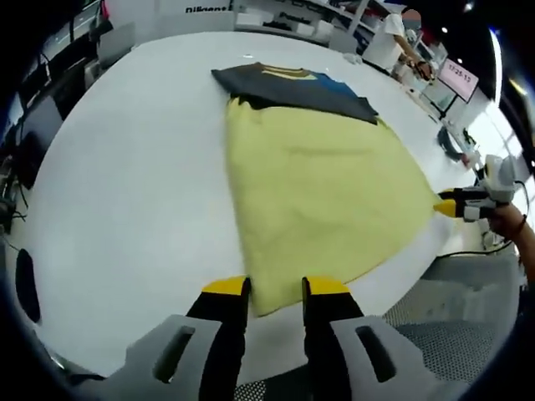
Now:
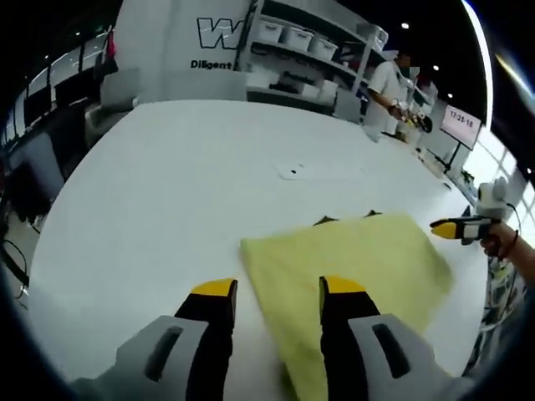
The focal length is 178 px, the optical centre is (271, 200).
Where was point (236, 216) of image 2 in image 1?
[202, 66]
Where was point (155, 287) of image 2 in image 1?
[149, 89]
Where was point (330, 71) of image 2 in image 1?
[327, 13]
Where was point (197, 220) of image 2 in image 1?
[179, 70]
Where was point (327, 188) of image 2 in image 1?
[271, 61]
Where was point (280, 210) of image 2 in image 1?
[229, 64]
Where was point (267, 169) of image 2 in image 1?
[229, 54]
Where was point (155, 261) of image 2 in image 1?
[151, 83]
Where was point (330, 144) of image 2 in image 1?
[294, 50]
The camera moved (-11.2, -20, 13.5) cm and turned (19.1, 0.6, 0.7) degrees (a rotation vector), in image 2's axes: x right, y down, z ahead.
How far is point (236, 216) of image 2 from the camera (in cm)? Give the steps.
Match in image 1: (202, 66)
Lens distortion: too large to triangulate
Depth by eye ~ 22.3 cm
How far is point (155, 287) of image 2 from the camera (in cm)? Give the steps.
Match in image 1: (149, 89)
Lens distortion: too large to triangulate
Depth by eye ~ 13.0 cm
